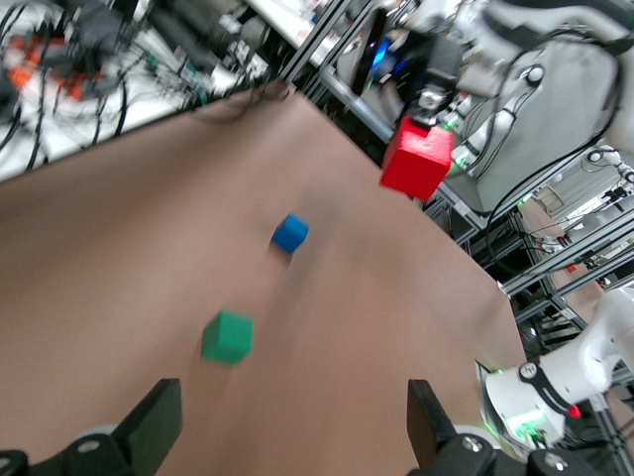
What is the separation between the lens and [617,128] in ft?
1.47

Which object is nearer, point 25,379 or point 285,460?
point 25,379

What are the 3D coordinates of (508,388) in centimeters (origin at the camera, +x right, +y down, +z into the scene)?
(43.6, 33.7, 88.1)

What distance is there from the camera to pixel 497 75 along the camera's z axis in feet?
1.34

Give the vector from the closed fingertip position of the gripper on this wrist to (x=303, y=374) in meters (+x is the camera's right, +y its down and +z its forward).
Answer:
(-0.016, 0.144, 0.436)

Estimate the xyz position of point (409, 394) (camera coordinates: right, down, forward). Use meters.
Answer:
(0.033, 0.057, 0.143)

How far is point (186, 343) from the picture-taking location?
501 mm

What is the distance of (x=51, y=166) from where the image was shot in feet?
1.74

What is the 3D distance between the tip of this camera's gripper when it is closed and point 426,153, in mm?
230

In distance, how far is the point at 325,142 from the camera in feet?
4.18

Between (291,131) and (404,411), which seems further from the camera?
(291,131)

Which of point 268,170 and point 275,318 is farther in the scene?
point 268,170

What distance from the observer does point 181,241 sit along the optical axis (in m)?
0.60

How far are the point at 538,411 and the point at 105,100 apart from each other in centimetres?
105.2

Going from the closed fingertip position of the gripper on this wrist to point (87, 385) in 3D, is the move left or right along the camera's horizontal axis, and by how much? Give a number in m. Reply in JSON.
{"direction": "left", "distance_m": 0.234}

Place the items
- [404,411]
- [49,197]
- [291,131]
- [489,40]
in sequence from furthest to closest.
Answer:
[291,131], [404,411], [49,197], [489,40]

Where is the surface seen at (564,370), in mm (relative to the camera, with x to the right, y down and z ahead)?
(532, 279, 829)

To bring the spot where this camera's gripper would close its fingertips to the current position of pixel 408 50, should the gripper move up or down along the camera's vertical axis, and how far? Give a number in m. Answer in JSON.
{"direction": "up", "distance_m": 0.260}

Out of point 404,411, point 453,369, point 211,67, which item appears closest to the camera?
point 404,411

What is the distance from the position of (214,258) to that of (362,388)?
338 mm

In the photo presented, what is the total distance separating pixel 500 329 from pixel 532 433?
50.3 centimetres

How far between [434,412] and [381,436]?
1.877ft

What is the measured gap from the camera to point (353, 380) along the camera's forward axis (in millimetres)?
664

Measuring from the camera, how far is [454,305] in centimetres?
114.6

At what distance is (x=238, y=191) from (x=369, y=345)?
0.40 metres

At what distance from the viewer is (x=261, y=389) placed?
0.53m

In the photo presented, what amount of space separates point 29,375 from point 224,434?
216 millimetres
